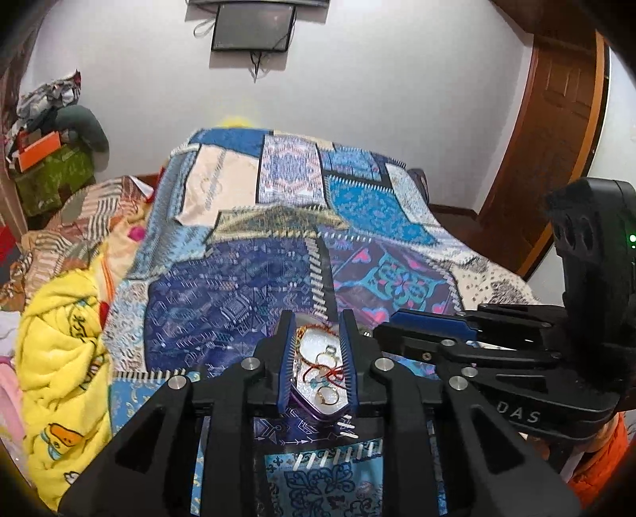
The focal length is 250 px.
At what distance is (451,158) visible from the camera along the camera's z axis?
5.246ft

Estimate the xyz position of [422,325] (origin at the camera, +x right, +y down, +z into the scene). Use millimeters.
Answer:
(61, 41, 131)

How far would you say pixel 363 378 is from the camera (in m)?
0.07

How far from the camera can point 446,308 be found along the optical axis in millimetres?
295

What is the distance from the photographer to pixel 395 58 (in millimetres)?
1044

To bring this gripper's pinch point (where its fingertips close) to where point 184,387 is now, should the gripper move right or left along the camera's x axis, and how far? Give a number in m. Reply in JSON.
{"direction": "left", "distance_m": 0.041}

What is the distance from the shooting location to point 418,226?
0.60 meters

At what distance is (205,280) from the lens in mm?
246

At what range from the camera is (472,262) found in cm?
41.2

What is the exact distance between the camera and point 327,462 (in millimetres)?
136

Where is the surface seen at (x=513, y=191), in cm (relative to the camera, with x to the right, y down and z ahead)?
(160.7, -53.8, 148.9)

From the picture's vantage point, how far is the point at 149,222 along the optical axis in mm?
402

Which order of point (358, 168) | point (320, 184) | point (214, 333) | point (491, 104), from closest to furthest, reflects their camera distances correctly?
point (214, 333)
point (320, 184)
point (358, 168)
point (491, 104)

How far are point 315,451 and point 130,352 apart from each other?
216mm

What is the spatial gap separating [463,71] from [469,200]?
3.924ft

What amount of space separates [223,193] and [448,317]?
0.50m

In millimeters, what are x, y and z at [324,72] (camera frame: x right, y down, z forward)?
(28, -1019, 1068)

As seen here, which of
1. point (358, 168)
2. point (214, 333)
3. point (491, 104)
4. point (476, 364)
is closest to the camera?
point (476, 364)

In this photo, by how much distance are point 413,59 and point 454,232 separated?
1337mm

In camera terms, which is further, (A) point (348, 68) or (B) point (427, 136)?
(B) point (427, 136)

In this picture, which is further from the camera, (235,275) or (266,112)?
(266,112)

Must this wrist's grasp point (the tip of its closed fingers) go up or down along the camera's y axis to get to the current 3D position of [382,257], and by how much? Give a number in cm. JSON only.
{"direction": "up", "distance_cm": 3.4}

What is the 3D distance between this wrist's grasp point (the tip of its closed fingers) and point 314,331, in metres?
0.09

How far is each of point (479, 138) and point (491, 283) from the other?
6.057ft

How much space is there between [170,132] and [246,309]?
4.565ft

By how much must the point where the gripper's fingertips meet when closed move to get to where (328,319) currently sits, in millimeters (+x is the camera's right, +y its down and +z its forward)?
(10, 32, 123)
